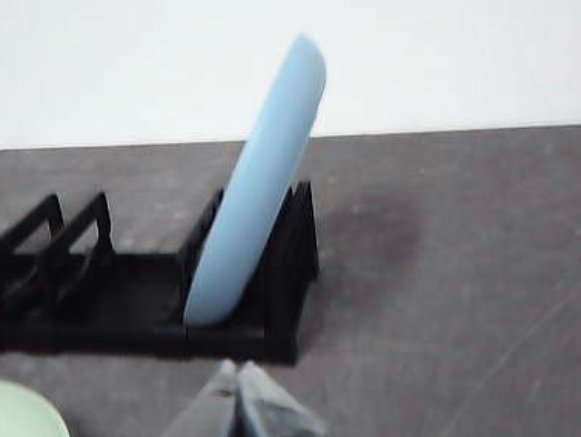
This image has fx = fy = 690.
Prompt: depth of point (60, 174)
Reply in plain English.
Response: Measured from the camera, point (60, 174) is 78.4 cm away.

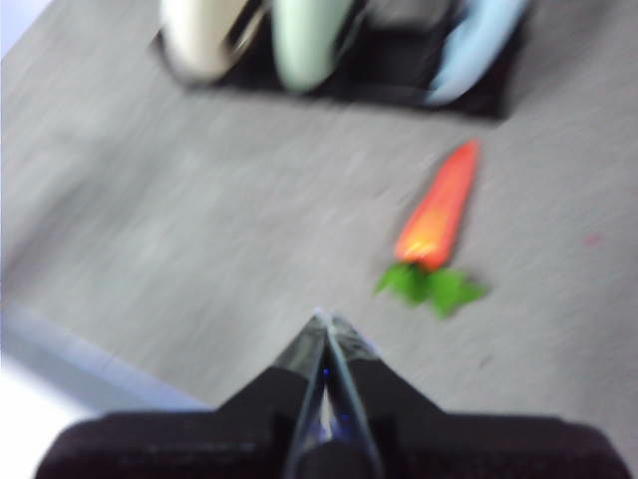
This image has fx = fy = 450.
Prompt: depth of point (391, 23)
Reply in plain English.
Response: Measured from the camera, point (391, 23) is 52.3 cm away.

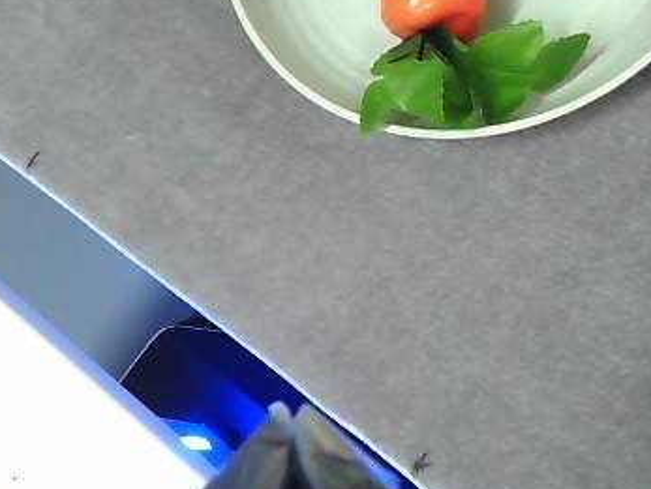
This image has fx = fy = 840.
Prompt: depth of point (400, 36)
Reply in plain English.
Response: Measured from the camera, point (400, 36) is 32.8 cm away.

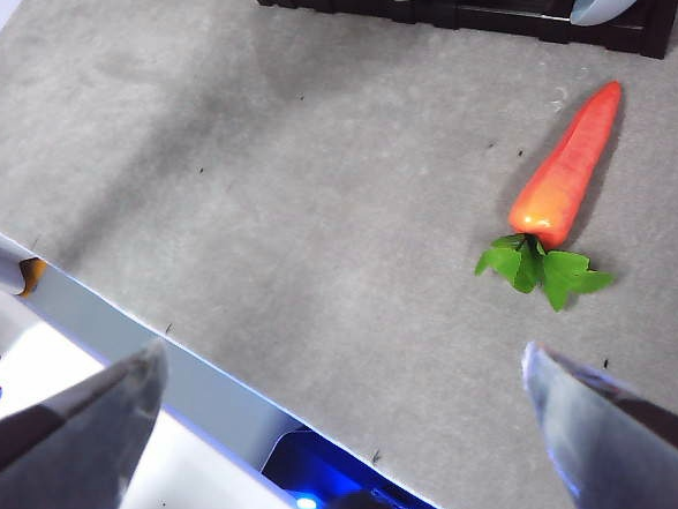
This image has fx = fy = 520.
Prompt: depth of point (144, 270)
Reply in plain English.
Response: Measured from the camera, point (144, 270) is 49.5 cm away.

